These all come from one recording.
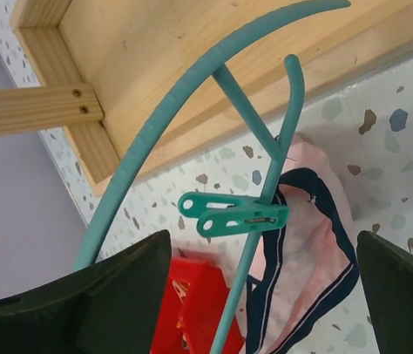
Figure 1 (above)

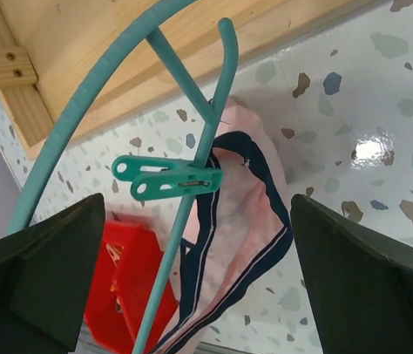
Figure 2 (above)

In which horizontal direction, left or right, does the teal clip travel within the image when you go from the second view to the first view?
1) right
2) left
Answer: 1
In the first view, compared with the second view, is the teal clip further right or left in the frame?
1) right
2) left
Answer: 1
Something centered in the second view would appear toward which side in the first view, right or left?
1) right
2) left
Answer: 1
